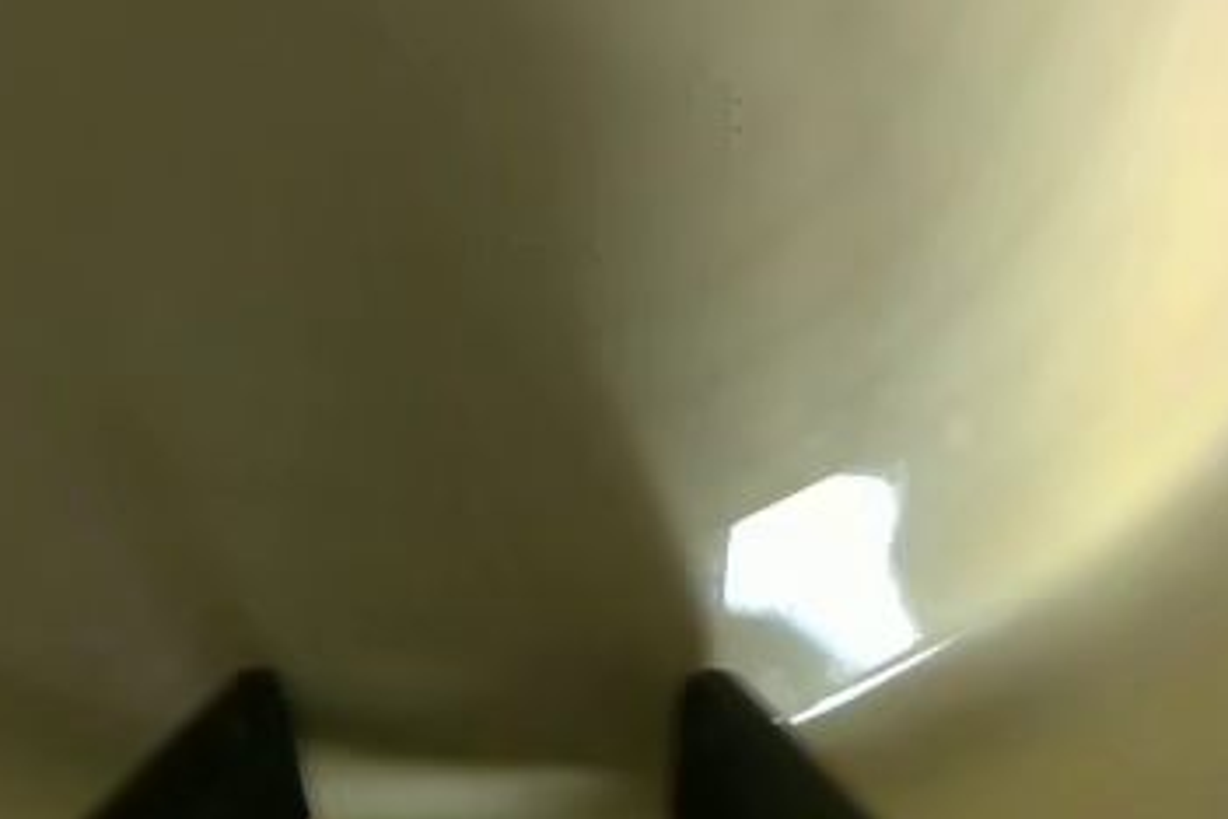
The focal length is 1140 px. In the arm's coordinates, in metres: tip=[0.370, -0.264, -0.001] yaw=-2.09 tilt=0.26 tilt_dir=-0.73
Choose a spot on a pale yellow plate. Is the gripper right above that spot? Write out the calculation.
Pale yellow plate: pixel (488, 208)
Going straight down, the gripper lands at: (454, 680)
Offset right in the image ≈ 0.002 m
Offset up in the image ≈ 0.044 m
Image right, in the arm's axes = (cos(yaw), sin(yaw)) = (cos(-2.09), sin(-2.09)) = (-0.496, -0.868)
Image up, in the arm's axes = (-sin(yaw), cos(yaw)) = (0.868, -0.496)
Move = offset right · image right + offset up · image up = 0.002 · (-0.496, -0.868) + 0.044 · (0.868, -0.496) = (0.037, -0.024) m
New position = tip + move = (0.370, -0.264) + (0.037, -0.024) = (0.407, -0.288) m
Distance to move = √(0.037² + (-0.024)²) = 0.044 m
Lined up (within 0.02 m)? 0.044 ≥ 0.02, so no
